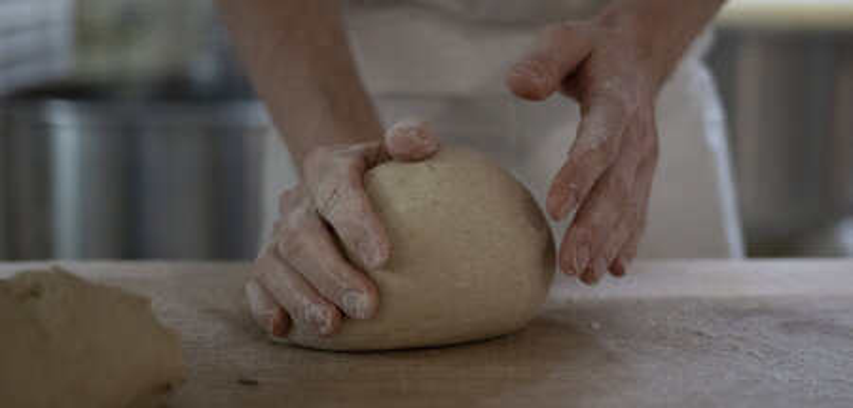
**For my lab report, what is the width of the pale beige dough at column 450, row 257?
1) 18.0cm
2) 36.0cm
3) 72.1cm
4) 144.4cm**
1) 18.0cm

**Please tell me the depth of the pale beige dough at column 450, row 257 as seen from the camera.
1) 322.4cm
2) 196.7cm
3) 120.0cm**
3) 120.0cm

